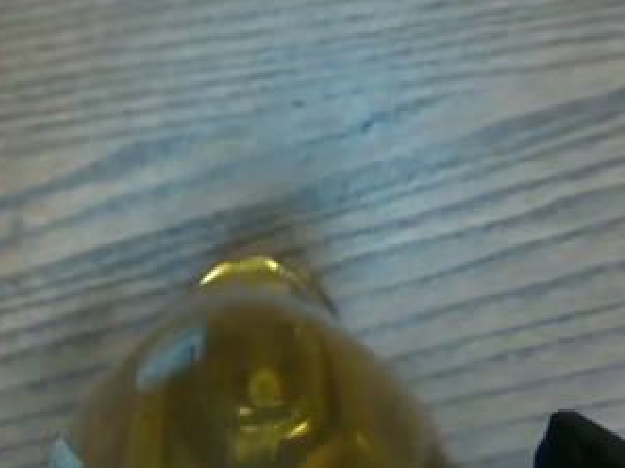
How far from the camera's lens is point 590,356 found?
19.4 cm

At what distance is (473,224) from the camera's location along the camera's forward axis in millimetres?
192

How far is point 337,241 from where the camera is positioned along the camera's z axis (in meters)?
0.19

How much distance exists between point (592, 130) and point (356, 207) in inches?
2.68

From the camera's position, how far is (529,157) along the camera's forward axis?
0.632 ft

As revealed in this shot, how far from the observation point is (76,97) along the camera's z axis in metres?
0.18

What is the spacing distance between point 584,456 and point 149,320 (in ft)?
0.41

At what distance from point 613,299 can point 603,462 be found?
119mm

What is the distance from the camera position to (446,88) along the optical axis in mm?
191

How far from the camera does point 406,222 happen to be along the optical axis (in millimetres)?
191

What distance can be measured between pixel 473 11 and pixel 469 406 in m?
0.11

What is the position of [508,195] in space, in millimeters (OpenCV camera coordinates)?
(53, -11, 192)

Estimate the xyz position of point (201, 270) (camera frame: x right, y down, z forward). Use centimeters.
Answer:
(-3.1, 1.0, 18.7)

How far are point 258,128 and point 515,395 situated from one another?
10.1 cm

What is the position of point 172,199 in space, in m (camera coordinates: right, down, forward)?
(-0.039, -0.010, 0.187)

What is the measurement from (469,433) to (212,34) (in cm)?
13.1

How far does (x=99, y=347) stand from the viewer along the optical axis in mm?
186

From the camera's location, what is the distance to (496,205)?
7.56 inches
